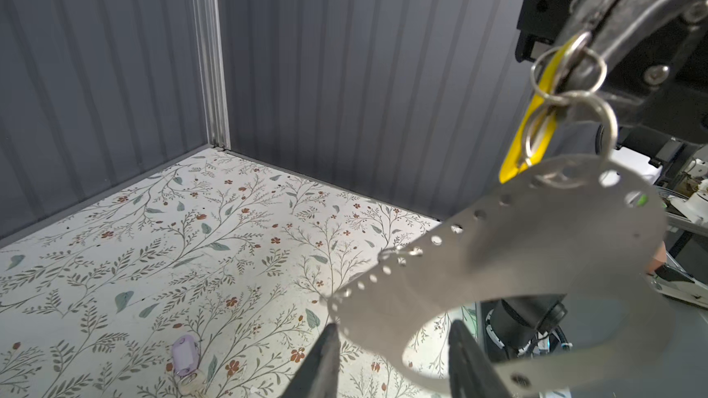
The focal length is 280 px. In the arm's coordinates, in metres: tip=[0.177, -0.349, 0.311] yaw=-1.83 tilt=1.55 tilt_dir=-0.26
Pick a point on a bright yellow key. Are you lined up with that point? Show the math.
Bright yellow key: at (531, 124)
Going straight down, the gripper lands: below the picture
Offset right in the picture: about 0.030 m
Offset up in the picture: about 0.023 m
Picture right, in the arm's axes = (cos(yaw), sin(yaw)) = (cos(-1.83), sin(-1.83)) = (-0.256, -0.967)
Picture up, in the arm's axes = (-sin(yaw), cos(yaw)) = (0.967, -0.256)
Move = offset right * picture right + offset up * picture up = 0.030 * (-0.256, -0.967) + 0.023 * (0.967, -0.256) = (0.015, -0.035) m
Goal = tip + move = (0.177, -0.349) + (0.015, -0.035) = (0.192, -0.384) m
Length of the move = sqrt(0.015^2 + (-0.035)^2) = 0.038 m
Lined up (within 0.02 m)? 0.038 >= 0.02, so no
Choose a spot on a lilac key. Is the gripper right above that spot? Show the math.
Lilac key: at (184, 352)
Going straight down, the gripper lands: below the picture
Offset right in the picture: about -0.207 m
Offset up in the picture: about 0.144 m
Picture right, in the arm's axes = (cos(yaw), sin(yaw)) = (cos(-1.83), sin(-1.83)) = (-0.256, -0.967)
Picture up, in the arm's axes = (-sin(yaw), cos(yaw)) = (0.967, -0.256)
Move = offset right * picture right + offset up * picture up = -0.207 * (-0.256, -0.967) + 0.144 * (0.967, -0.256) = (0.192, 0.163) m
Goal = tip + move = (0.177, -0.349) + (0.192, 0.163) = (0.369, -0.186) m
Length of the move = sqrt(0.192^2 + 0.163^2) = 0.252 m
Lined up (within 0.02 m)? 0.252 >= 0.02, so no
